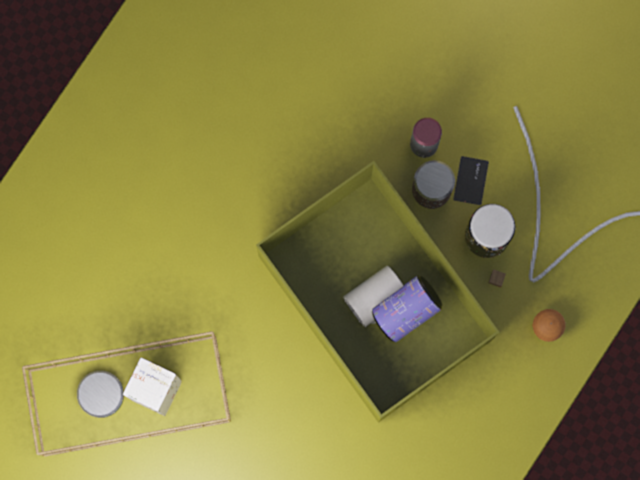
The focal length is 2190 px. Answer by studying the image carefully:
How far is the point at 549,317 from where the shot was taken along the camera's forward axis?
4.011 metres

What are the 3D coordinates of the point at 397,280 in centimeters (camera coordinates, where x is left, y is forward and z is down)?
(-14.0, 397.7, 7.3)

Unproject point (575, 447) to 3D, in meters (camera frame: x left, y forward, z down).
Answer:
(-0.565, 4.853, 0.459)

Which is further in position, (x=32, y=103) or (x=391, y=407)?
(x=32, y=103)

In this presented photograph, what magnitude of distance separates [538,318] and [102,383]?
0.807 m

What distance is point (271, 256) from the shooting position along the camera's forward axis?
4.078 m

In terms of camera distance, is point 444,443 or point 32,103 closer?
point 444,443

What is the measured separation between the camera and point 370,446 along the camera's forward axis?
4.034m

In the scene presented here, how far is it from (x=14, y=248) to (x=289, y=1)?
694 mm

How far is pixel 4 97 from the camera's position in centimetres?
495.9

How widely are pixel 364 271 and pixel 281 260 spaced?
0.510 feet

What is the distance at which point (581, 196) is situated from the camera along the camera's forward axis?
409.5 centimetres

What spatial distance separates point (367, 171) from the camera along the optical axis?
3.972 meters

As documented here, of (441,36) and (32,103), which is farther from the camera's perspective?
(32,103)

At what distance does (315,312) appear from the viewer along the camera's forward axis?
4.064 metres

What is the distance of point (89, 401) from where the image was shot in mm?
4010

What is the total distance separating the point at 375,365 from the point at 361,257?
203 mm

